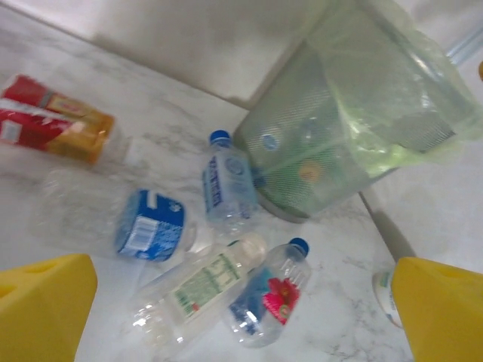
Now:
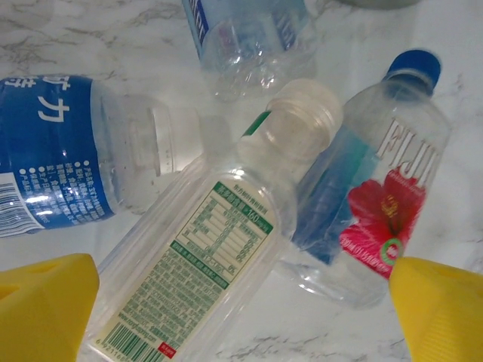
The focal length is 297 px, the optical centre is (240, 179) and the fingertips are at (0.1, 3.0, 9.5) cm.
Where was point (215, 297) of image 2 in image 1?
[216, 294]
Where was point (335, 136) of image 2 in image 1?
[263, 260]
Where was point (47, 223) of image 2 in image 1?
[151, 248]
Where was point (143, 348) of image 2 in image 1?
[187, 302]
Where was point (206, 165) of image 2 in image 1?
[216, 247]
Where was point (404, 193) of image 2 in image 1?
[290, 288]
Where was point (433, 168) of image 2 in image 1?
[303, 283]
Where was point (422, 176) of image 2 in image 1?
[298, 285]
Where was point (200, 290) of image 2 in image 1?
[211, 289]
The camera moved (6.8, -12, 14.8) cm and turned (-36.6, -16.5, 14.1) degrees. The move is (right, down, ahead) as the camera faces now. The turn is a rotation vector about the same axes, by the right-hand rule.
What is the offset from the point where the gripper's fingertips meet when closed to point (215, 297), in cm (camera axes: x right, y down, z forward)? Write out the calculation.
Match in image 1: (216, 294)
Lens distortion: small
Corrected for the turn = (216, 294) rotated by (36.6, 16.5, -14.1) degrees = (309, 89)
Disparity in y = 89 - 297 = -208 px
Pixels from centre = 89 - 179 = -90 px
Depth = (focal length × move down - pixels from centre × move ahead) / disparity = (297 × (-12) - (-90) × 14.8) / (-208) = (-3564 - (-1332)) / (-208) = -2232 / (-208) = 10.7 cm
Right of the camera = (x - centre x) × depth / focal length = (215 - 240) × 10.7 / 297 = -0.9 cm
Down from the camera = (y - centre y) × depth / focal length = (297 - 179) × 10.7 / 297 = 4.3 cm
From the fingertips = (right, down, depth) - fingertips = (-0.9, 4.3, 10.7) - (0.1, 3.0, 9.5) = (-1.0, 1.3, 1.2) cm
Between the fingers? maybe
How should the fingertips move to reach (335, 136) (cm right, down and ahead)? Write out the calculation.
Match in image 1: (263, 260)
Lens distortion: small
Corrected for the turn = (263, 260) rotated by (36.6, 16.5, -14.1) degrees = (355, 41)
Disparity in y = 41 - 136 = -95 px
Pixels from centre = 41 - 179 = -138 px
Depth = (focal length × move down - pixels from centre × move ahead) / disparity = (297 × (-12) - (-138) × 14.8) / (-95) = (-3564 - (-2042.4)) / (-95) = -1521.6 / (-95) = 16.0 cm
Right of the camera = (x - centre x) × depth / focal length = (335 - 240) × 16.0 / 297 = 5.1 cm
Down from the camera = (y - centre y) × depth / focal length = (136 - 179) × 16.0 / 297 = -2.3 cm
From the fingertips = (right, down, depth) - fingertips = (5.1, -2.3, 16.0) - (0.1, 3.0, 9.5) = (5.0, -5.3, 6.5) cm
Between the fingers? no
